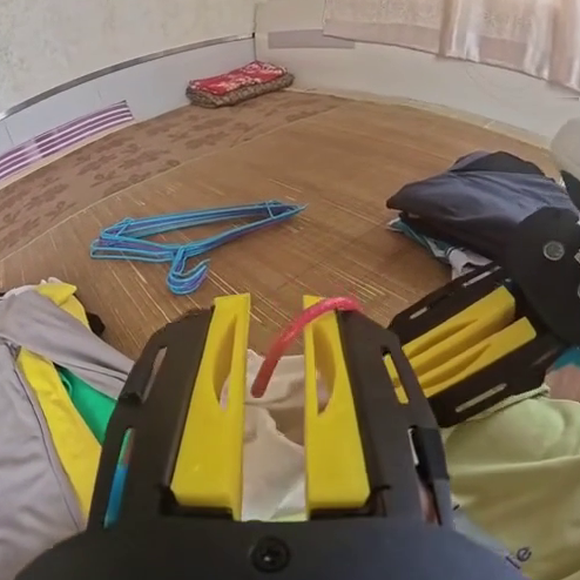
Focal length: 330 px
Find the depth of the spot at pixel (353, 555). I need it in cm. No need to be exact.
4 cm.
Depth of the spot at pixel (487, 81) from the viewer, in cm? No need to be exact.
110 cm.
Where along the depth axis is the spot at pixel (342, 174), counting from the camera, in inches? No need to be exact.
34 in.
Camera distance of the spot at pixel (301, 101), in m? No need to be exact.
1.50 m.
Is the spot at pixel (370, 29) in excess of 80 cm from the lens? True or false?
True.
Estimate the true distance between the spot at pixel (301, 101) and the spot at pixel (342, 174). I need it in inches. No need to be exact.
36 in.
